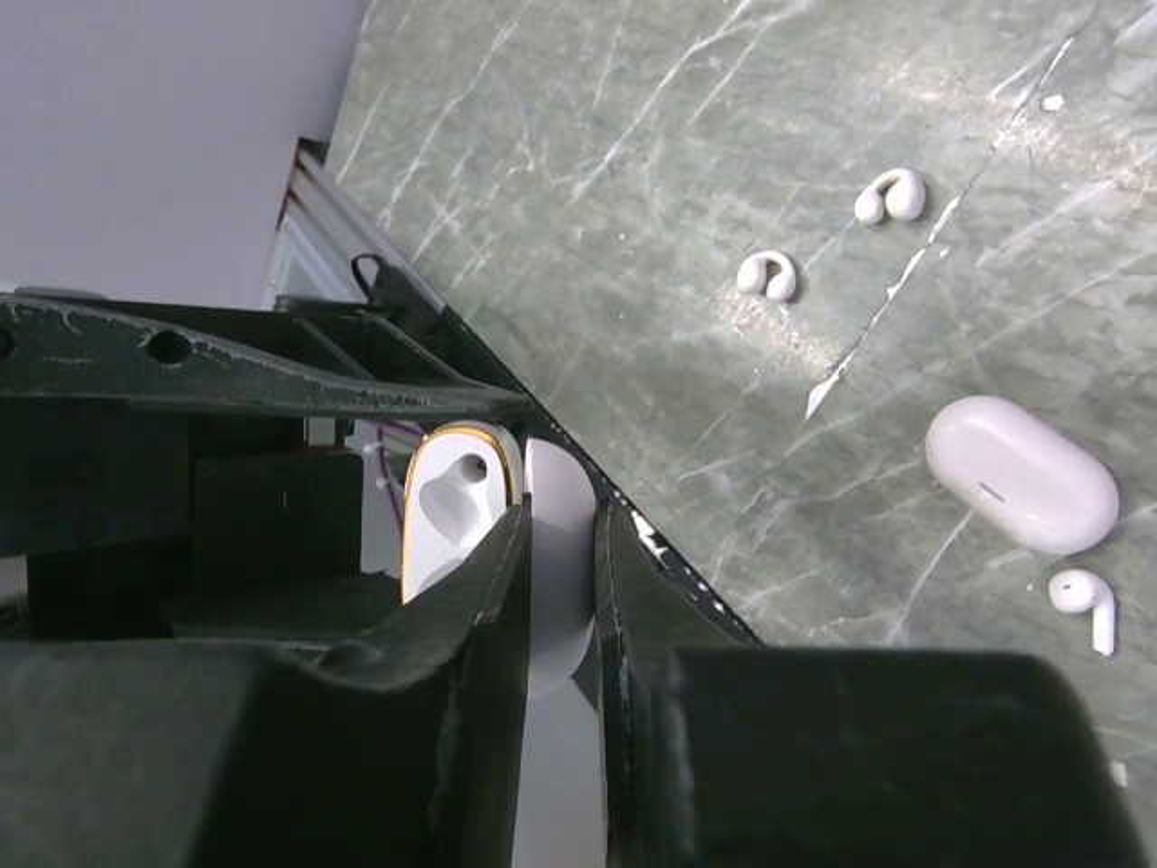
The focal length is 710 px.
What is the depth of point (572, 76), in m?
0.422
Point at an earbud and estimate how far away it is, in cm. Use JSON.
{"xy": [1078, 592], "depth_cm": 24.8}
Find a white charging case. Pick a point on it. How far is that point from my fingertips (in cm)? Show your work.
Where the fingertips would meet: at (566, 518), depth ≈ 14.9 cm
White charging case: at (1025, 478), depth ≈ 24.7 cm
Forward = object depth − fingertip depth = 24.7 − 14.9 = 9.8 cm
Right of the fingertips ≈ 15.8 cm
Down from the fingertips ≈ -0.2 cm
Total distance = √(forward² + right² + down²) = √(9.8² + 15.8² + (-0.2)²) = 18.6 cm
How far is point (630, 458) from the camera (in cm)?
40.6
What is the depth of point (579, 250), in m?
0.424
